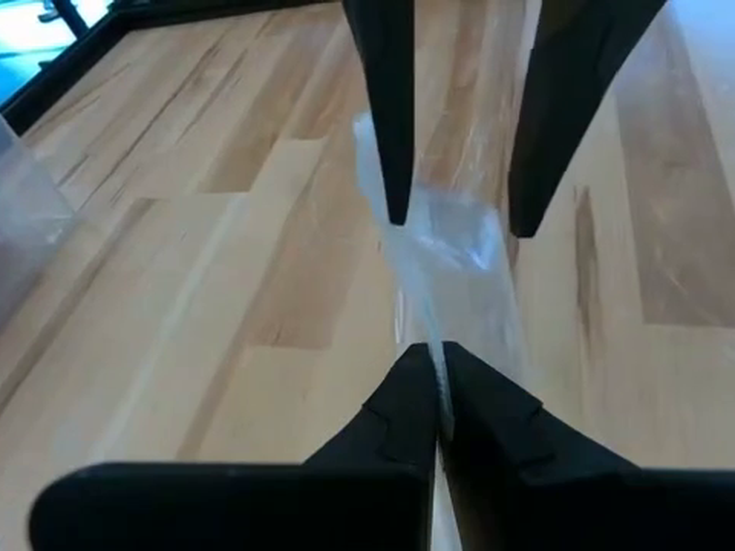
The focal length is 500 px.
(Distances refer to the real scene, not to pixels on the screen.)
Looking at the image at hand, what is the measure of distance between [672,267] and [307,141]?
238 millimetres

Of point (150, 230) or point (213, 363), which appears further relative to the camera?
point (150, 230)

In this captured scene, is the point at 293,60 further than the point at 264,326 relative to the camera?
Yes

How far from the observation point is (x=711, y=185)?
0.787 ft

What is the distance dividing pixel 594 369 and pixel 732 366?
0.049 meters

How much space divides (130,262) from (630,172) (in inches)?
11.48

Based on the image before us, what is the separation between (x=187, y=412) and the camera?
0.226m

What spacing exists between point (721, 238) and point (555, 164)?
152 mm

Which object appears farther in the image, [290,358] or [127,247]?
[127,247]

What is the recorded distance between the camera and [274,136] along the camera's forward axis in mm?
360

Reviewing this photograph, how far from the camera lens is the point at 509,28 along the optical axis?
38.4 cm

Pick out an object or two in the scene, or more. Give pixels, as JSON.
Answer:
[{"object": "small clear plastic bag", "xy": [452, 253]}]

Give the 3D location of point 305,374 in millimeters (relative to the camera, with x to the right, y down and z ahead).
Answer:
(-28, 45, 225)

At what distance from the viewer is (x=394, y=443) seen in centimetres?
6.3

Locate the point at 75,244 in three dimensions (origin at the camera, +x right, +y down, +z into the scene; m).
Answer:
(-0.194, -0.021, 0.331)

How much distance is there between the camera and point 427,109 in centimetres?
33.8

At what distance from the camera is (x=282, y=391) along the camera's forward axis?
222mm

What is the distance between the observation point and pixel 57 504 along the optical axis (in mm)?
36
